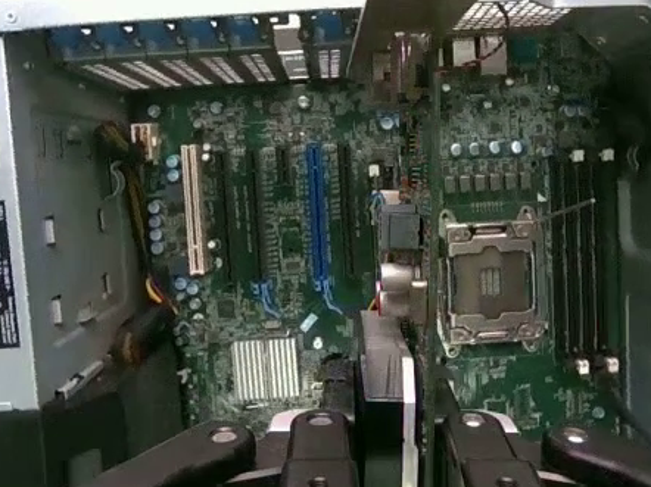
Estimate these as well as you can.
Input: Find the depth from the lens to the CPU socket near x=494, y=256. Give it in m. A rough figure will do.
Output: 0.40 m
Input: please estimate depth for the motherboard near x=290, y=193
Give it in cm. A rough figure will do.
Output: 39 cm
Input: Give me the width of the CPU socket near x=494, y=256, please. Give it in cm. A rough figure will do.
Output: 6 cm
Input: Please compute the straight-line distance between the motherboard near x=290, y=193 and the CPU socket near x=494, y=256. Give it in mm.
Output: 145 mm
